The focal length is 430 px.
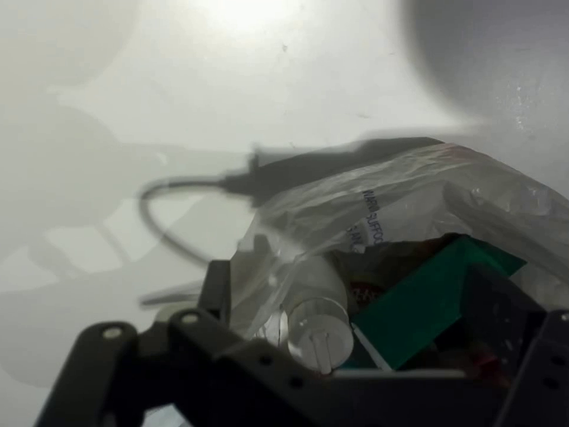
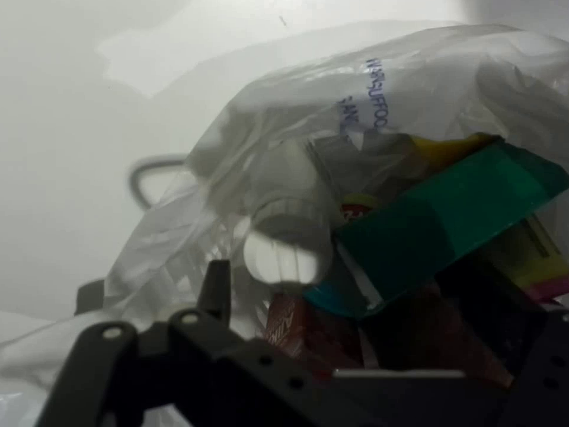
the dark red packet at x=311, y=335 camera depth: 22.6 centimetres.
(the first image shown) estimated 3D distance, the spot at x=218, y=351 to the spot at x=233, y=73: 22.4 centimetres.
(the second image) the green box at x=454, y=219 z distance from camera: 18.3 centimetres.
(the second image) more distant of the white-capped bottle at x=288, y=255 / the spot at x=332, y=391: The white-capped bottle at x=288, y=255.
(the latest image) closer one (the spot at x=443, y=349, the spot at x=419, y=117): The spot at x=419, y=117.
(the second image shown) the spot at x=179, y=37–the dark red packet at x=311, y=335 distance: 17.5 centimetres.
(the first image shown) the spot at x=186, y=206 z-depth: 31.2 centimetres.
